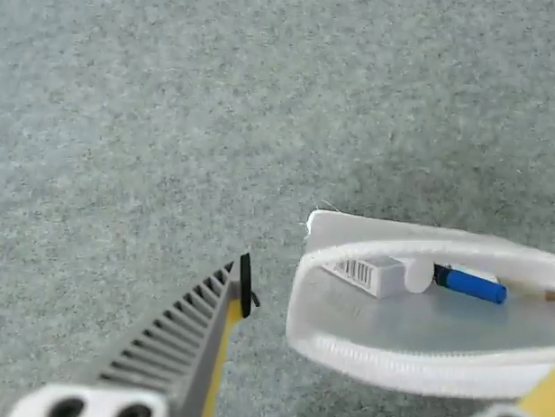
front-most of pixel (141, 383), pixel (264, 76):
pixel (141, 383)
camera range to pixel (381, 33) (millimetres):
368
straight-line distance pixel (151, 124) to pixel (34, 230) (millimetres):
126
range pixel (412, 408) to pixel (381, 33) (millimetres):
306
